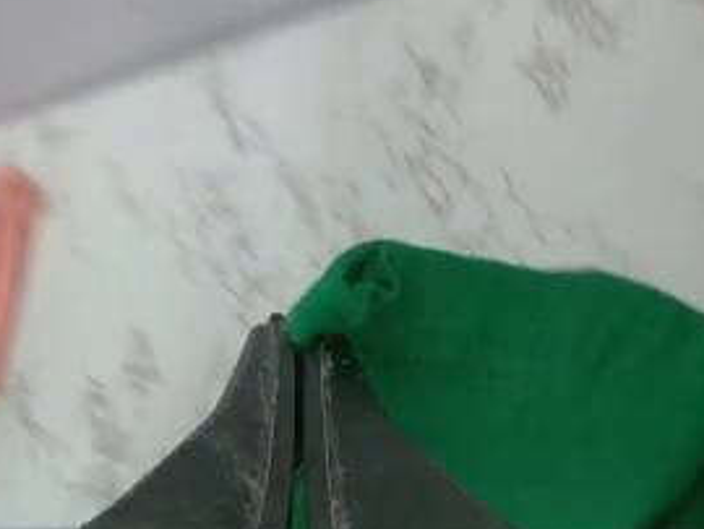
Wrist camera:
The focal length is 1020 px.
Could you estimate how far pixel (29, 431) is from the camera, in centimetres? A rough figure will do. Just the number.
70

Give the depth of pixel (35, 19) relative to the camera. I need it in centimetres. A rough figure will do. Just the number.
75

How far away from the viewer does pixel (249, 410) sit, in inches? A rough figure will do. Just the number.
4

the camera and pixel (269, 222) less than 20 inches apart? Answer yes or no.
no

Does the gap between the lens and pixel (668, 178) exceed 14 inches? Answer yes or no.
yes

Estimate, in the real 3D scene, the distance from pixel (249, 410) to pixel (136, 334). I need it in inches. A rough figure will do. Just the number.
24

